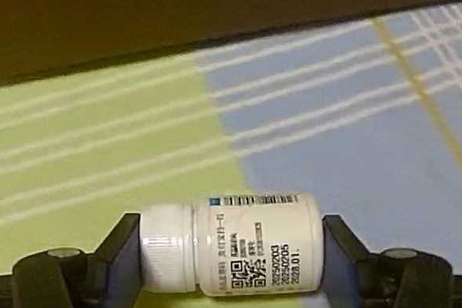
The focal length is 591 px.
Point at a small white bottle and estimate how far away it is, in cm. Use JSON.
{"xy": [231, 245], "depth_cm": 13.9}
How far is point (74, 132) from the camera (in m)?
0.193
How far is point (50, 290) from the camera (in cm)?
8.9
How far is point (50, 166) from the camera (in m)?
0.185
